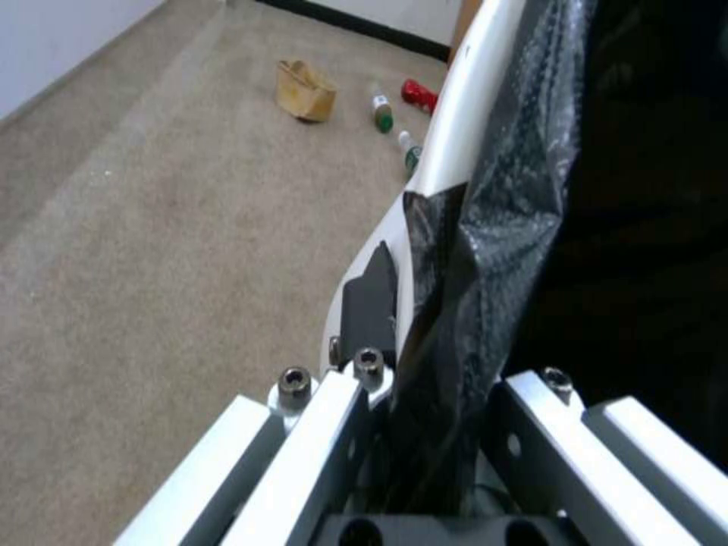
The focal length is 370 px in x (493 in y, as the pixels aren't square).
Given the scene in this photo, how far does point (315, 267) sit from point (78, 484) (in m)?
0.380

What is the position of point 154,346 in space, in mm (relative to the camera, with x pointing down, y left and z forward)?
(74, 272, 476)

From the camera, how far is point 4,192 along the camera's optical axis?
570 mm

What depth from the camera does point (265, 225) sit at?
67.1 centimetres

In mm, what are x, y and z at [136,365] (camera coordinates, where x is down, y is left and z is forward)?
(89, 283, 455)

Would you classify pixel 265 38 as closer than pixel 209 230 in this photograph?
No

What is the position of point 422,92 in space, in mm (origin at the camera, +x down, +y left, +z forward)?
(-425, -188, 1168)

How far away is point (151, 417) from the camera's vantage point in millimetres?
423

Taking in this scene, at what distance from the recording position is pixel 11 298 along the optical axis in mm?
469

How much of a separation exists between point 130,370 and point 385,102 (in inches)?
31.55

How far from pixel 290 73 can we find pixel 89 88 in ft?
1.474

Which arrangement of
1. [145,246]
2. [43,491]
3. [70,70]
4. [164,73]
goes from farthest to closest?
[164,73]
[70,70]
[145,246]
[43,491]

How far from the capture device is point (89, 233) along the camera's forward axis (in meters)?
0.564

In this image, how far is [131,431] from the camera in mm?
409

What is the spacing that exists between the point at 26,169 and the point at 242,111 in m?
0.431

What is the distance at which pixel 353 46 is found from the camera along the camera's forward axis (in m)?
1.423

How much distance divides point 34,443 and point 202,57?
899 millimetres

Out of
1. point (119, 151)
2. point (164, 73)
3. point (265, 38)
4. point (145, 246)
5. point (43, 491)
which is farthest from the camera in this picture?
point (265, 38)

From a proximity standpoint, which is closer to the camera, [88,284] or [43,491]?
[43,491]

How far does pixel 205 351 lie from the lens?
0.491 metres

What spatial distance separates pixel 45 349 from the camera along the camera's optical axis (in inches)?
17.37

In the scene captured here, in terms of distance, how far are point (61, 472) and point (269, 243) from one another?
14.33 inches

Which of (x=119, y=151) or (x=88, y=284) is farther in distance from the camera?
(x=119, y=151)
